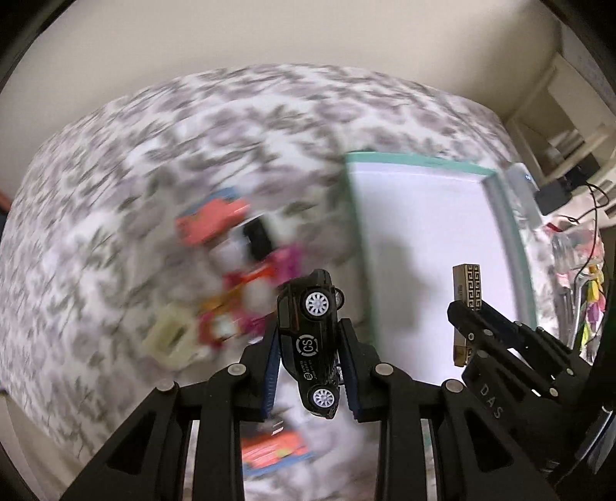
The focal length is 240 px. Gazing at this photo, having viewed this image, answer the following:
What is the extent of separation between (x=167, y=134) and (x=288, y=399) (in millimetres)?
365

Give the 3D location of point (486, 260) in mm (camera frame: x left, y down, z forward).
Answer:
(-221, -5, 231)

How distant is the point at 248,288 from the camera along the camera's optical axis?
0.523ft

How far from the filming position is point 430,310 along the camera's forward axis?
213 mm

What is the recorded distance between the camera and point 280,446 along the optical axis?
0.158 meters

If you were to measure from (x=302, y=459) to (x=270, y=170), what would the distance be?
0.303 metres

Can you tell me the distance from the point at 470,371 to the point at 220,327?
17.2 cm

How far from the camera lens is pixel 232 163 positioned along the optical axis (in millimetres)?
247

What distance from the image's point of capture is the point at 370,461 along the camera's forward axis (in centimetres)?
17.2

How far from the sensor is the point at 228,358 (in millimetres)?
194

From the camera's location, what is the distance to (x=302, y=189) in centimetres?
24.2

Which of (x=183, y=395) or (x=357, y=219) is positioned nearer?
(x=183, y=395)

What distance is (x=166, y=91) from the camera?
0.290 m

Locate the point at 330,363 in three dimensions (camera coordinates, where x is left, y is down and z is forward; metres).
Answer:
(-0.010, 0.042, 0.095)

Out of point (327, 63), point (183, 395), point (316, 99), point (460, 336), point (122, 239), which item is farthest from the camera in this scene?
point (327, 63)

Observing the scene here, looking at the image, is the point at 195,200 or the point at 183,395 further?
the point at 195,200

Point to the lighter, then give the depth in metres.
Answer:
(467, 287), 0.148 metres

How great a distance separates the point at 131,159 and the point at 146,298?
0.695 feet
